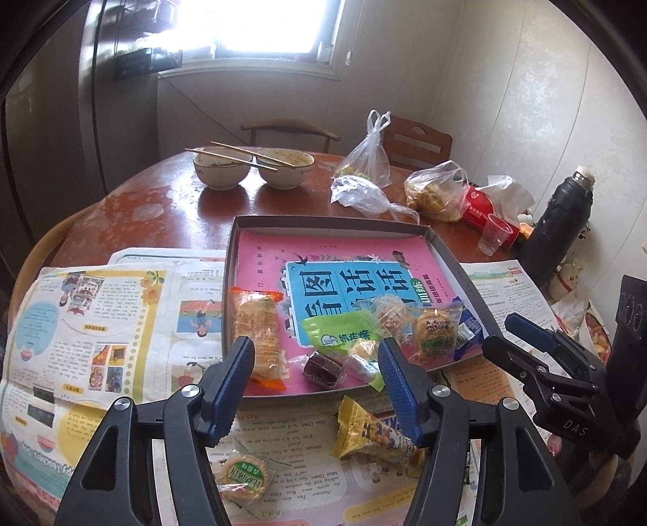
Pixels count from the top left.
Input: Depth estimate for the point at (484, 116), please.
[A] 0.45 m
[B] 0.24 m
[C] 0.82 m
[D] 1.52 m
Output: [C]
Input: How much greater is the camera distance to the point at (320, 132) than to the yellow packet @ (370, 435)?
[A] 0.97 m
[B] 0.58 m
[C] 1.61 m
Output: [A]
Input: What is the depth value of the point at (255, 337)?
[A] 0.33 m
[B] 0.20 m
[C] 0.12 m
Output: [B]
Input: Tell me the distance between the tray @ (465, 279) and the orange packet @ (257, 332).
[A] 0.28 m
[B] 0.14 m
Output: [A]
Input: the camera and the orange packet @ (257, 332) more than 0.1 m apart?
[A] Yes
[B] No
Output: [A]
Input: what depth is the tray @ (465, 279) at
[A] 0.16 m
[B] 1.17 m
[C] 0.60 m
[D] 0.31 m
Output: [D]
